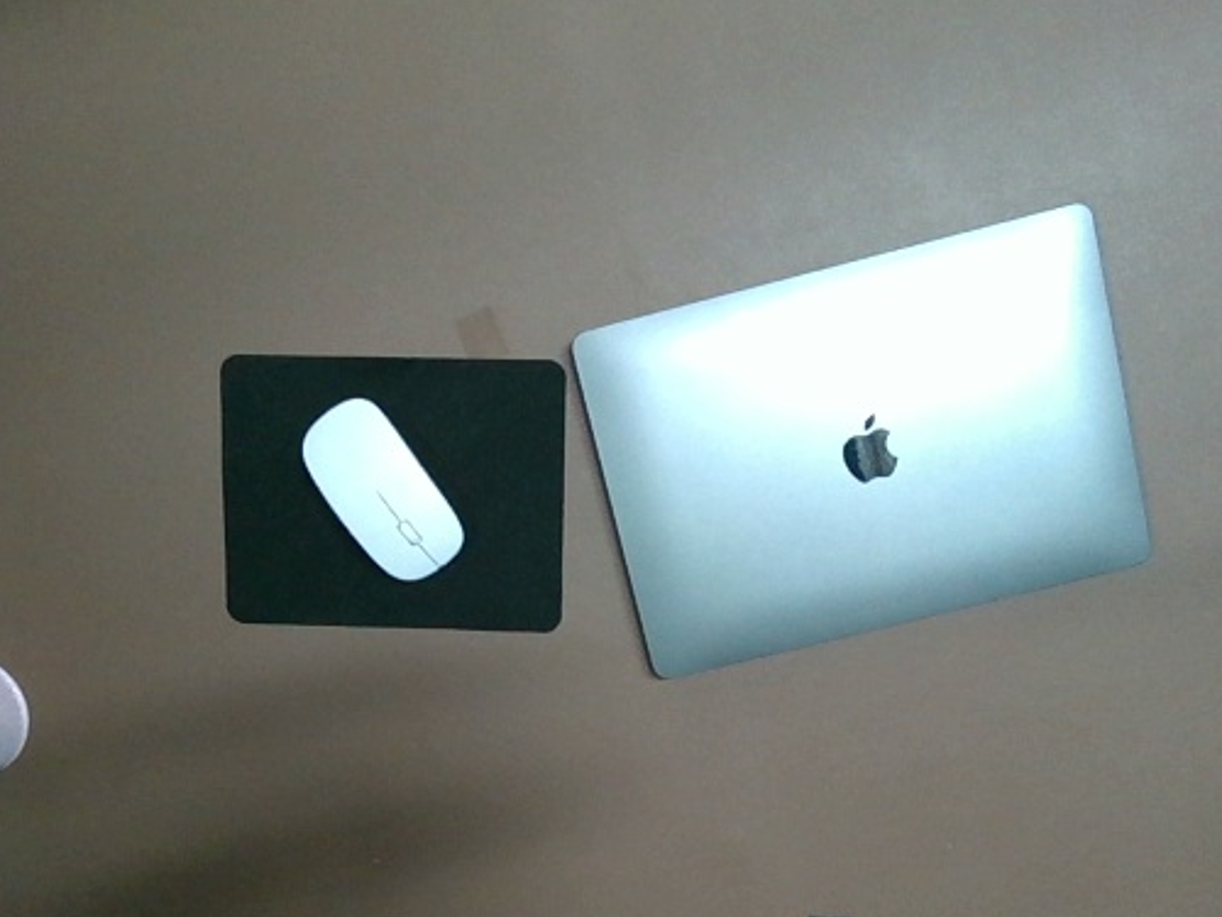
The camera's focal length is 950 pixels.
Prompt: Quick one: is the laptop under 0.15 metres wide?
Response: no

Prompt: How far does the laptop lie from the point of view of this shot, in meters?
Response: 0.548 metres

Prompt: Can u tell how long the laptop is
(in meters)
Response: 0.301 metres

